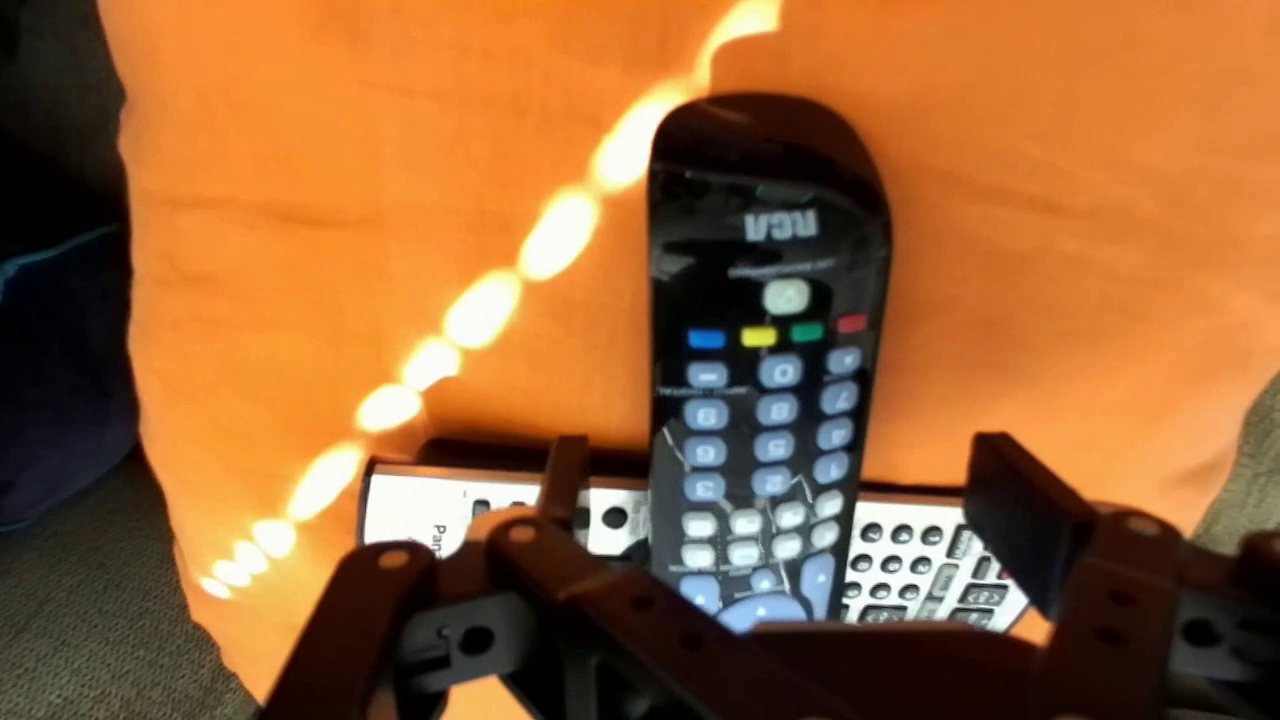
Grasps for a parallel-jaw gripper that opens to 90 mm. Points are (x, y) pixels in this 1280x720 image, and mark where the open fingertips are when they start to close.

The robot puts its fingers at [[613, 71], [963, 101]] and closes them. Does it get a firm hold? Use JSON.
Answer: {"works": false, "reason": "slips"}

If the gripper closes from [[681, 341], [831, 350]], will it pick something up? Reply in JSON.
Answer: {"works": false, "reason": "too_narrow"}

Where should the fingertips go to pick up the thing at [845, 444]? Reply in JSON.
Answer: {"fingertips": [[601, 366], [912, 368]]}

